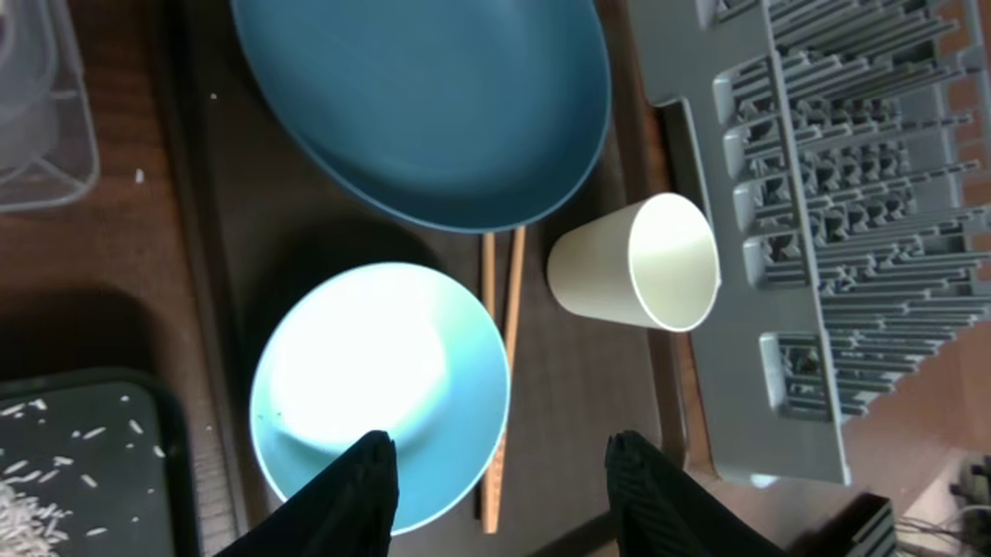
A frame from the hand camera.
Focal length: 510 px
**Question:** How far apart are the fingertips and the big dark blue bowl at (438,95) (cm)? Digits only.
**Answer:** 24.4

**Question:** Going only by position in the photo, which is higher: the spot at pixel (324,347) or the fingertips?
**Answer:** the spot at pixel (324,347)

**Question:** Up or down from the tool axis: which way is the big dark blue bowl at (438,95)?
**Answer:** up

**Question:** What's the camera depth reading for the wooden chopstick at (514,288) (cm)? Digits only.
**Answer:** 31.2

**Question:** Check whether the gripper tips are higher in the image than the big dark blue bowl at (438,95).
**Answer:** no

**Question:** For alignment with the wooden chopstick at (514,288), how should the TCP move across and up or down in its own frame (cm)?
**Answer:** right: 0.9, then down: 7.0

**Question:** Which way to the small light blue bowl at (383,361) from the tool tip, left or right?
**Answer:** left

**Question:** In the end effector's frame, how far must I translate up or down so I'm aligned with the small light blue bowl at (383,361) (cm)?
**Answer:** down: 8.2

